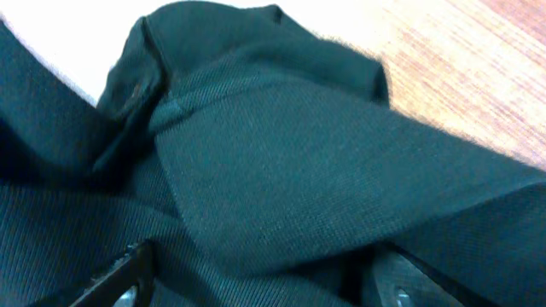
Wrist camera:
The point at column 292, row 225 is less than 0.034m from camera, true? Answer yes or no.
No

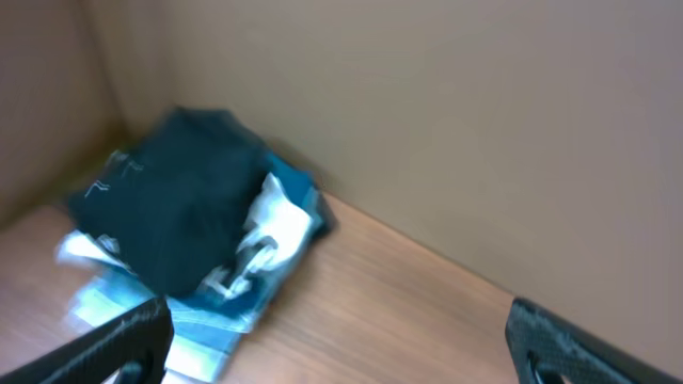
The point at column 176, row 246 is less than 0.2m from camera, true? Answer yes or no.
No

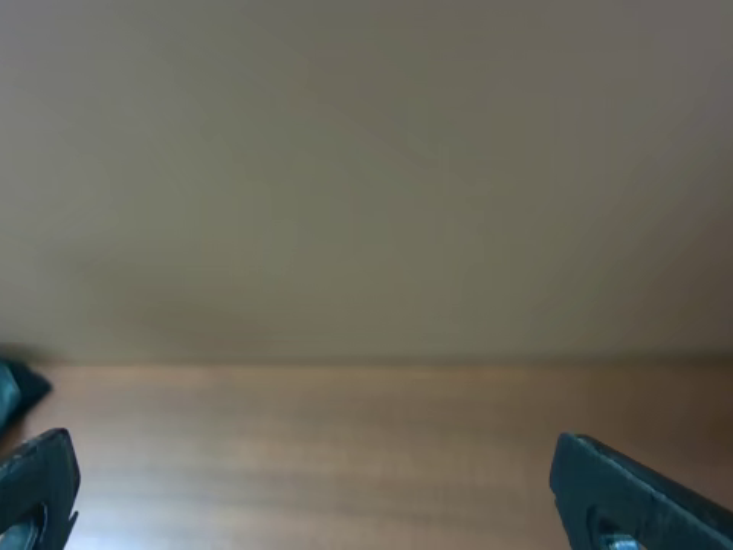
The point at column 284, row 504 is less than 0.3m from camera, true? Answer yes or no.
No

